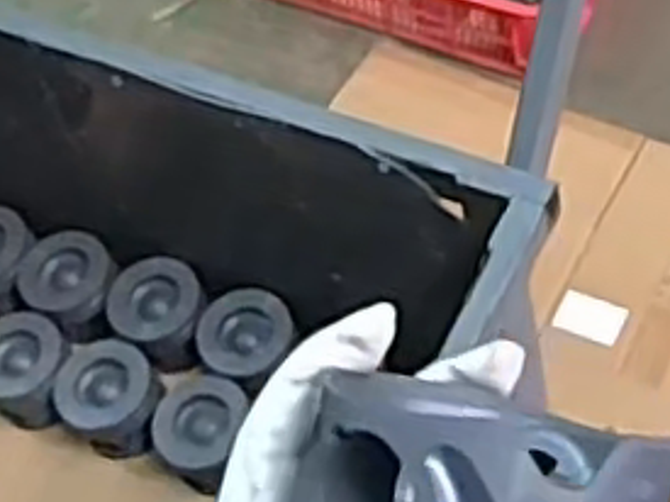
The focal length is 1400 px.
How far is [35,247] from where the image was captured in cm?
139.3

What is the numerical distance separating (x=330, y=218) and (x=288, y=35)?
802 millimetres

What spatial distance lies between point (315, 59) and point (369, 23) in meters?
0.097

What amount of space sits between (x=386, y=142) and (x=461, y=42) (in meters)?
0.874

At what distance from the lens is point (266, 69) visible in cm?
196.0

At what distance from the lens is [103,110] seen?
52.07 inches

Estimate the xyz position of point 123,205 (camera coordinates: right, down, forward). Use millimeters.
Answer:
(-197, -43, 1349)

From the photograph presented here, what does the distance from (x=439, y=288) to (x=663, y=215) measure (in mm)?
656

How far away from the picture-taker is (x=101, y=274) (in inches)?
53.79

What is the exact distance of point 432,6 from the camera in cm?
187.8

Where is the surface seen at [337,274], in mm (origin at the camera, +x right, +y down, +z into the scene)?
(3, 20, 1212)

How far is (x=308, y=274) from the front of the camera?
126.0 cm

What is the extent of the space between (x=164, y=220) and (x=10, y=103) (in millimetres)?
172

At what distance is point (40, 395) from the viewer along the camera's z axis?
1346 millimetres

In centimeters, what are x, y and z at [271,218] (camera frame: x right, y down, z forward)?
(-5.6, -3.0, 128.2)

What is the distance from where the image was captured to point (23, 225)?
141.2 centimetres

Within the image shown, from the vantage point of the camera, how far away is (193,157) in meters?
1.315

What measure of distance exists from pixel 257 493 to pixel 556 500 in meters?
0.085
